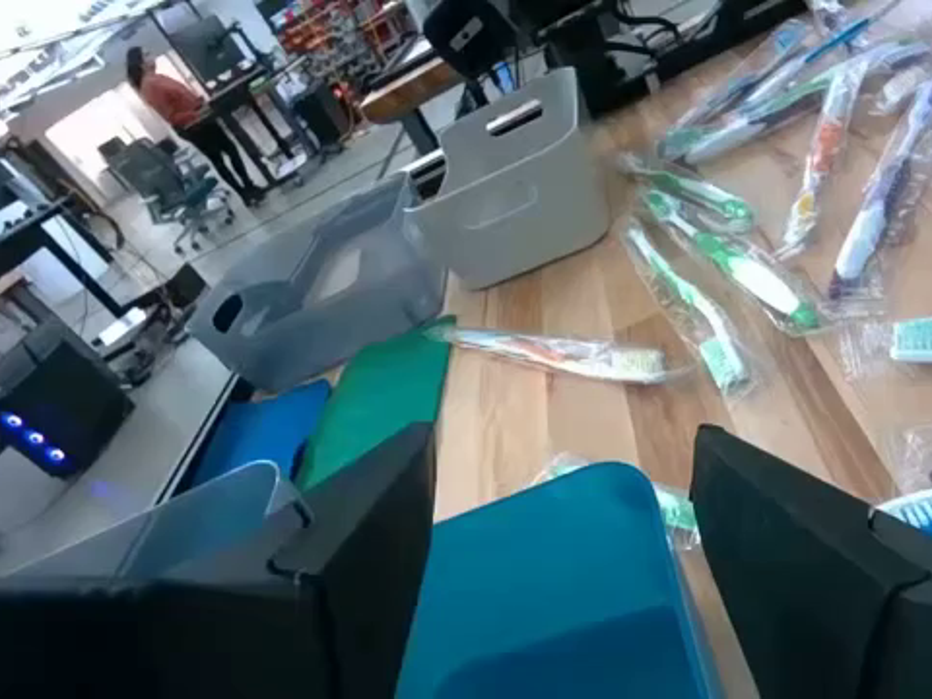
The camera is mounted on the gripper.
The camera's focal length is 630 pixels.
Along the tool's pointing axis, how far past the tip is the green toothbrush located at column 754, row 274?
Around 23.8 cm to go.
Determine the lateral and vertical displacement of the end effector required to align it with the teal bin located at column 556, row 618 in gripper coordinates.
It's 0.5 cm to the right and 11.7 cm down in the gripper's frame.
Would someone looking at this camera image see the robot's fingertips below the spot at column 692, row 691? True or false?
False.
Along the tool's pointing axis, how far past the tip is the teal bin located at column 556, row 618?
Around 9.0 cm to go.
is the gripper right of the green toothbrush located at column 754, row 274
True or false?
false
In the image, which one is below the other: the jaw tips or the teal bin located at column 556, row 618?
The teal bin located at column 556, row 618 appears below the jaw tips in the image.
